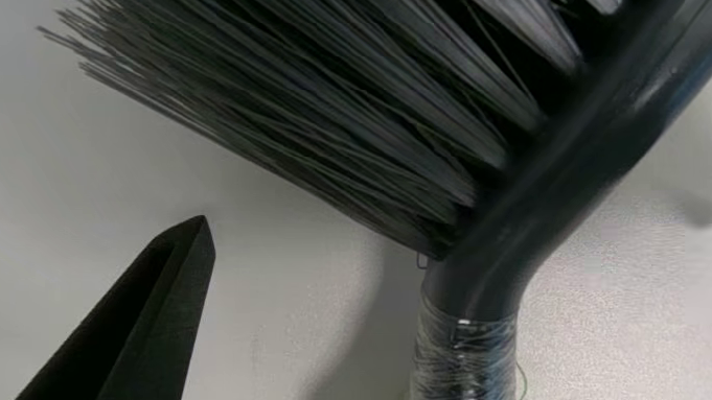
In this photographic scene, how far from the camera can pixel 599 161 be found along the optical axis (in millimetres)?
81

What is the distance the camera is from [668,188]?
13.1 centimetres

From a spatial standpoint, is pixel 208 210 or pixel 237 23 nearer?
pixel 237 23

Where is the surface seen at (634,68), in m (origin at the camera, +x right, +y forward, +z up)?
(0.032, 0.075, 0.015)

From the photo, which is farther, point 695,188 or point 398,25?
point 695,188

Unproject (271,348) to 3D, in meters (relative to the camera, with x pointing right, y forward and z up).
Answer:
(-0.018, 0.146, -0.032)

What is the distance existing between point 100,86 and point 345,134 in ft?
0.20

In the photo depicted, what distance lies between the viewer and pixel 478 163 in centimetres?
9.0

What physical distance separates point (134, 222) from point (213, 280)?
1.9cm

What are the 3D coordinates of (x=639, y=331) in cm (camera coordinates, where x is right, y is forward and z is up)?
(6.2, 14.1, -2.9)

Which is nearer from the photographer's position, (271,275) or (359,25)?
(359,25)

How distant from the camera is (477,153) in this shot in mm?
87

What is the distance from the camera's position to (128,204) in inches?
5.42

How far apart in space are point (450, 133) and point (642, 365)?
90 mm

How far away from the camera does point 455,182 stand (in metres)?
0.09

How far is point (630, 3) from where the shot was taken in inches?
2.97

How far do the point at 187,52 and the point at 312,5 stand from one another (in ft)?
0.06

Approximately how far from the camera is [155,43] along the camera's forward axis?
8.8 cm

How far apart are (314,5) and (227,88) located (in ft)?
0.06

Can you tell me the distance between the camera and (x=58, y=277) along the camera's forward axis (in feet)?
0.47

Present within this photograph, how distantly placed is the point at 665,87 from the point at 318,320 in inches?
3.51
